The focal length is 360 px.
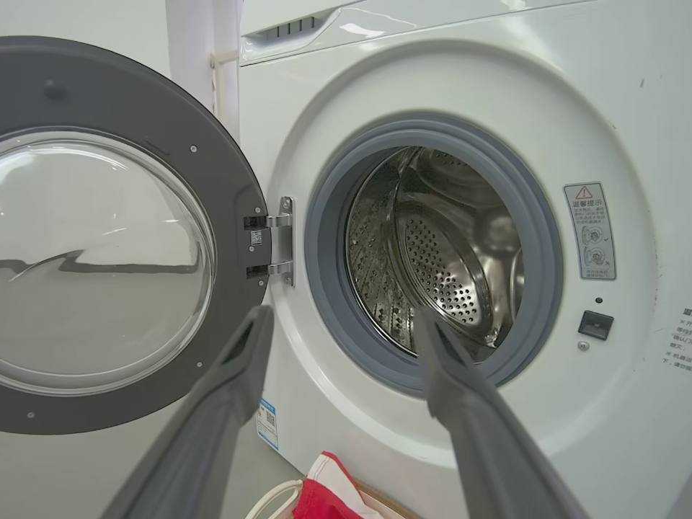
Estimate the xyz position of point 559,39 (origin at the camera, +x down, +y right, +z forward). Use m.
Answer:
(-0.165, 0.159, 0.265)

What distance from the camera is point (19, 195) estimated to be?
0.32m

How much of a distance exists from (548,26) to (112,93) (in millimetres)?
404

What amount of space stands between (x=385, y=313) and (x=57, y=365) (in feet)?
1.74

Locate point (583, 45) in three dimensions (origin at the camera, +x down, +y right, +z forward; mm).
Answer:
(-156, 173, 257)

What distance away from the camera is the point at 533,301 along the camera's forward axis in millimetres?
333

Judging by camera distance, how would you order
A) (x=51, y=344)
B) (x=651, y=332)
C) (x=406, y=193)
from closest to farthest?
1. (x=651, y=332)
2. (x=51, y=344)
3. (x=406, y=193)

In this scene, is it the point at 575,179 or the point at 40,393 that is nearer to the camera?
the point at 575,179

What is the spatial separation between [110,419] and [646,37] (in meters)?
0.64

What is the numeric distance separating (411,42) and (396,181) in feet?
1.19

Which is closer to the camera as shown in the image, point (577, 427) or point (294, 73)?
point (577, 427)

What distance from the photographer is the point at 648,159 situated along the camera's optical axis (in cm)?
24.9

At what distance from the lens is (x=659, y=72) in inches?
9.23

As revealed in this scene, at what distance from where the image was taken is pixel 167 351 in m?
0.45

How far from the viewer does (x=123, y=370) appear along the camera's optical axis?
419 millimetres

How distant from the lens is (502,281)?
2.345ft

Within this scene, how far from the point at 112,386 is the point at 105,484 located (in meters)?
0.34

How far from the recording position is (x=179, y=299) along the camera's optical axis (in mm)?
438

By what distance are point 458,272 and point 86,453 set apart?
832 millimetres

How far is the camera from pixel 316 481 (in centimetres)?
48.7

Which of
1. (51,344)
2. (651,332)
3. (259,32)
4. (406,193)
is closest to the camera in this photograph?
(651,332)

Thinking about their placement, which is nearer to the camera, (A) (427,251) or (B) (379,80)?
(B) (379,80)

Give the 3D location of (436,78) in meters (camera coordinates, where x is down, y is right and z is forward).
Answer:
(-0.174, 0.086, 0.339)
